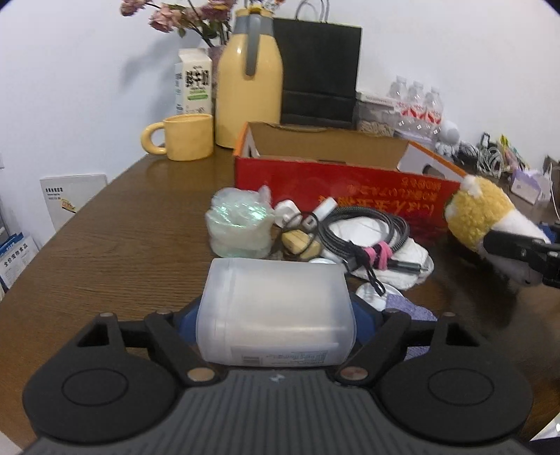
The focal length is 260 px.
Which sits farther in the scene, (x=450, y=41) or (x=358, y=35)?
(x=450, y=41)

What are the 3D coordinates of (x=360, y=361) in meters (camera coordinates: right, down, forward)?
(0.023, 0.036, 0.065)

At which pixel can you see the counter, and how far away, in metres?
(133, 227), 0.262 metres

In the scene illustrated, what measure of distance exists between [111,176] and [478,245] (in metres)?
1.038

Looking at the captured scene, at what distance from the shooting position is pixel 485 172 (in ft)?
2.199

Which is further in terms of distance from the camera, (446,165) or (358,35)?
(358,35)

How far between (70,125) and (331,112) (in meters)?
0.925

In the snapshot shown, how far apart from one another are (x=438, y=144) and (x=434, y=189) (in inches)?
23.63

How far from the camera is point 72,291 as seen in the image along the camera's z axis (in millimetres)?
173

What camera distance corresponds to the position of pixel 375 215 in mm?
255

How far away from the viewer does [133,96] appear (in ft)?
2.175

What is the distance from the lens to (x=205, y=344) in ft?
0.355

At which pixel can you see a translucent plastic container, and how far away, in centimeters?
(275, 312), 11.6 centimeters

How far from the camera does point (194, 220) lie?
11.08 inches

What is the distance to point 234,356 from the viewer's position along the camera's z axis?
10.9 cm

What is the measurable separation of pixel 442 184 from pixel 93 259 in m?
0.396

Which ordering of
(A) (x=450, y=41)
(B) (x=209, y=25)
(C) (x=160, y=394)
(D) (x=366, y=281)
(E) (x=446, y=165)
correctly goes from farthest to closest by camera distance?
(A) (x=450, y=41) → (B) (x=209, y=25) → (E) (x=446, y=165) → (D) (x=366, y=281) → (C) (x=160, y=394)

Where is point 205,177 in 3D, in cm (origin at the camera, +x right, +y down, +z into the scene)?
(-11.3, -8.6, 38.6)

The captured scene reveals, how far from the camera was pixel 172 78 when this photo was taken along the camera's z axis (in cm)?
64.2
